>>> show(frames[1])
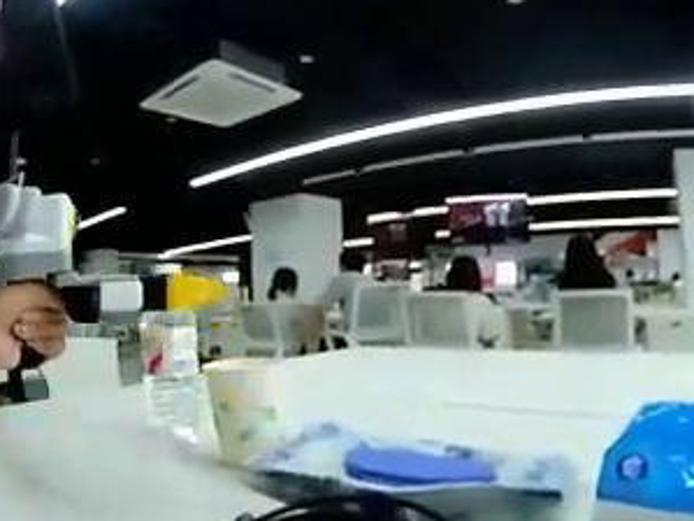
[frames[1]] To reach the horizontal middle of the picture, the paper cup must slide right.
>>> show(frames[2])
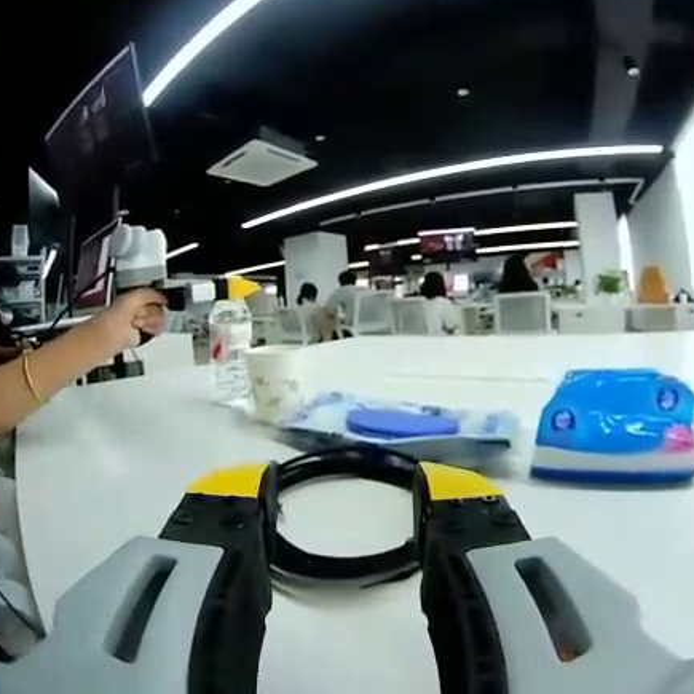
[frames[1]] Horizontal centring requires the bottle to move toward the right.
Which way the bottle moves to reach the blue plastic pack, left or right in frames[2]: right.
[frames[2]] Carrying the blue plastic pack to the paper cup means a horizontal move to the left in the frame.
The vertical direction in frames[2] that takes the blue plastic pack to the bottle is up.
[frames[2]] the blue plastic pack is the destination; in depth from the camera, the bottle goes closer
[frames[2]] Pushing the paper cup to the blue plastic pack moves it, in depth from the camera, closer
